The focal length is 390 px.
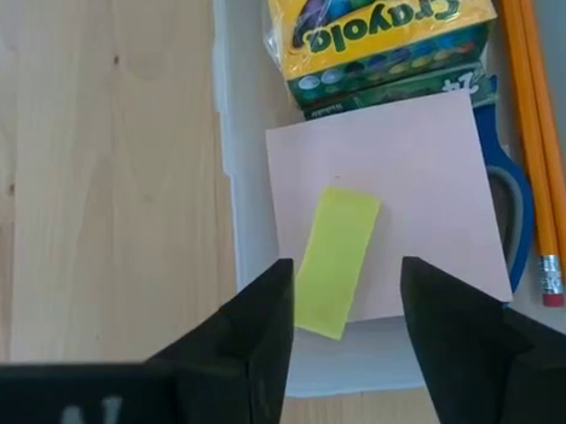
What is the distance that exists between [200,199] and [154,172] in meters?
0.024

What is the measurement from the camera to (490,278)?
12.1 centimetres

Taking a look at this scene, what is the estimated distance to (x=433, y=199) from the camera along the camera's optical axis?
12.8 centimetres

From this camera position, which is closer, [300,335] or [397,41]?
[397,41]

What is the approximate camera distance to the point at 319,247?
0.131 m

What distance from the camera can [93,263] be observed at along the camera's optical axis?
0.171 meters

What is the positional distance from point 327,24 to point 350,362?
0.118 meters

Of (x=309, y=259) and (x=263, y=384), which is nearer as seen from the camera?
(x=263, y=384)

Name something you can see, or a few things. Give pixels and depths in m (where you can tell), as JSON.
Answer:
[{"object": "small yellow block", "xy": [338, 261], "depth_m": 0.130}, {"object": "clear plastic box", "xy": [252, 179]}]

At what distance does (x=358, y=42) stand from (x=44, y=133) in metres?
0.146

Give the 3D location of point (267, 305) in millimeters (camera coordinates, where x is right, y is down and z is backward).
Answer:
(-3, 18, -76)

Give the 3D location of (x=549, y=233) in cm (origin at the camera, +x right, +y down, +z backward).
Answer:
(9.5, 0.8, -13.3)

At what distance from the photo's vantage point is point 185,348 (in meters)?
0.062

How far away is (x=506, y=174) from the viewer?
0.446 ft

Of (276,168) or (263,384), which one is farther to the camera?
(276,168)

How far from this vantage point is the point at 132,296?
0.546ft

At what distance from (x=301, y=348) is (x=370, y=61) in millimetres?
104

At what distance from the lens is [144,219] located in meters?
0.170
